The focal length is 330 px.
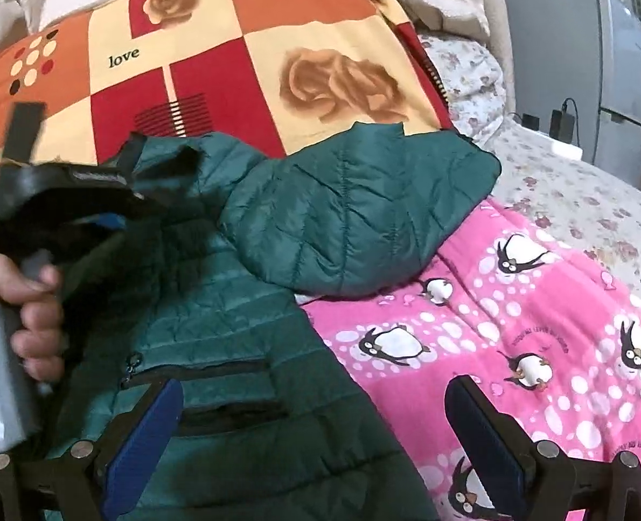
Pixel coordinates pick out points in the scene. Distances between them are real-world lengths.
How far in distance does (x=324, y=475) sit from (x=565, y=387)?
0.633ft

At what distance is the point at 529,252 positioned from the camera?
0.265 m

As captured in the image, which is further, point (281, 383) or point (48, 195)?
point (281, 383)

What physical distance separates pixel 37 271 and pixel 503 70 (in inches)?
42.86

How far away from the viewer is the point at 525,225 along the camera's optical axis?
0.297 m

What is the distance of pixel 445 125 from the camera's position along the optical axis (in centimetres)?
45.5

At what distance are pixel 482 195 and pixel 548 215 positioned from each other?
9.0cm

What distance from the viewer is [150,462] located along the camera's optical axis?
7.3 centimetres

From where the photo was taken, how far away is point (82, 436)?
144 millimetres

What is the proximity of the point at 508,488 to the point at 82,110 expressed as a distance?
621mm

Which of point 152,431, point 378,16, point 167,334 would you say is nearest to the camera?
point 152,431

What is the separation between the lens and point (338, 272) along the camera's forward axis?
1.000ft

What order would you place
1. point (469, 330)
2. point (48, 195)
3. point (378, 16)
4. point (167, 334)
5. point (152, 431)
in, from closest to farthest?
point (152, 431) → point (48, 195) → point (167, 334) → point (469, 330) → point (378, 16)

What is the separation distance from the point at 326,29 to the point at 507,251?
446mm

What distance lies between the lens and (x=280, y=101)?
0.445m

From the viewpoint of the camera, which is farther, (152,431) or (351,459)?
(351,459)

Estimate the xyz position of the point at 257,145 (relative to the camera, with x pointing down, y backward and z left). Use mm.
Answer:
(-162, -444, 87)

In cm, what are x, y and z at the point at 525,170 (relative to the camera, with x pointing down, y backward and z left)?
(-14.7, -44.0, -32.2)

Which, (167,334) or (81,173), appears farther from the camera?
(167,334)

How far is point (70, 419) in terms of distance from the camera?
15.5 centimetres

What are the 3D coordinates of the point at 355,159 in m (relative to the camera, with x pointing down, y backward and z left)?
(-0.091, -0.290, -0.031)

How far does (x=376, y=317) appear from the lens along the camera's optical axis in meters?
0.305

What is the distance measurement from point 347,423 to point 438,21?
720 millimetres
